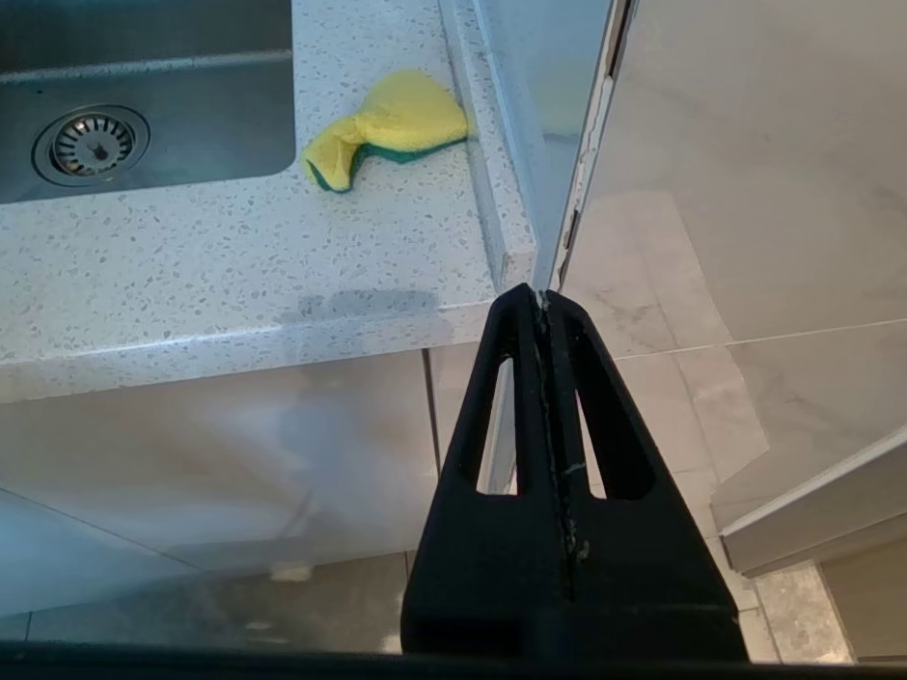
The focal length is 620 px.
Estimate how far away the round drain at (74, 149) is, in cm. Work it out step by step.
Actual span ~ 11.7 cm
Endpoints: (33, 160), (147, 131)
Span in pixels = sqrt((147 - 33)**2 + (160 - 131)**2) = 118 px
Depth = focal length * actual span / span in pixels = 620 * 11.7 / 118 = 61.5 cm
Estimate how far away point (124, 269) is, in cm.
32.2
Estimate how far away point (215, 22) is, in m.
0.69
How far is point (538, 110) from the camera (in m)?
0.26
